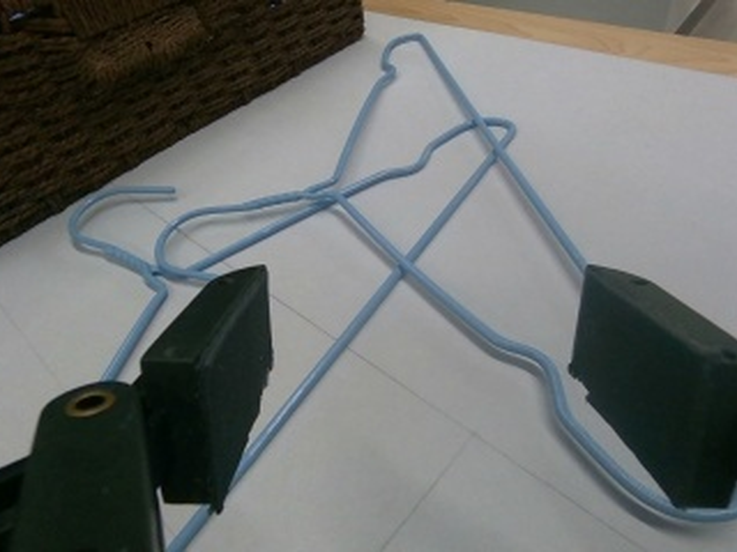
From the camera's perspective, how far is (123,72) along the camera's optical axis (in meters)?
0.31

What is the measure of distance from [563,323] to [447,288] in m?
0.05

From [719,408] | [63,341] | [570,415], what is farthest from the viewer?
[63,341]

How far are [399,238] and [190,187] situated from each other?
146mm

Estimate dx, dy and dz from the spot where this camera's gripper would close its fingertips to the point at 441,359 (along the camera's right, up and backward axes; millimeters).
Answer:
(18, -28, -91)

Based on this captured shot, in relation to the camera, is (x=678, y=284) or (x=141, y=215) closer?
(x=678, y=284)

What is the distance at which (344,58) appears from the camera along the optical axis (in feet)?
1.35

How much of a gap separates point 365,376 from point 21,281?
0.677 ft

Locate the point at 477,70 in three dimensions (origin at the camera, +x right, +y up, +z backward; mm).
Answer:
(81, 152, -367)

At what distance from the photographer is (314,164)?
314 mm

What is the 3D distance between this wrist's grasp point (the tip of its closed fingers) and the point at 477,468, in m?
0.09

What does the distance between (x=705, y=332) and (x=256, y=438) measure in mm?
158

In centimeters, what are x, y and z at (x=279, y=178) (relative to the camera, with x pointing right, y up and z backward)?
(-5.4, 6.0, -30.9)

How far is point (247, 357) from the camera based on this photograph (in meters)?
0.09

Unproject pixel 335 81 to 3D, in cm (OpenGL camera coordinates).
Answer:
(-2.6, 15.0, -38.6)

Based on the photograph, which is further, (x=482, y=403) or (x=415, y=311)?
(x=415, y=311)

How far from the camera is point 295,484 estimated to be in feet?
0.58

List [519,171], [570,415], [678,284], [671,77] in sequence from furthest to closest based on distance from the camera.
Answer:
[671,77], [519,171], [678,284], [570,415]

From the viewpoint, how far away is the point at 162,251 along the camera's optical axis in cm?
27.4

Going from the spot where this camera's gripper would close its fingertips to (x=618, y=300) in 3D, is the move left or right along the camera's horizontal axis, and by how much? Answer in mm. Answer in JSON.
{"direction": "right", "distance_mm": 32}

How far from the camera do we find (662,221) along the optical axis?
0.24 meters

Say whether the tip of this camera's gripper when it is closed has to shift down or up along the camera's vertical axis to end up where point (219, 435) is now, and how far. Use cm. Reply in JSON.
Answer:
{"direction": "down", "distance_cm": 1.7}

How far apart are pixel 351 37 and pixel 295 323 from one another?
300 mm

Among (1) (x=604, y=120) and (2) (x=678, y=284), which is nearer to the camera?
(2) (x=678, y=284)

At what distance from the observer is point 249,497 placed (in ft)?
0.58

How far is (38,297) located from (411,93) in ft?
0.87

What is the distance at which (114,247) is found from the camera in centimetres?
27.7
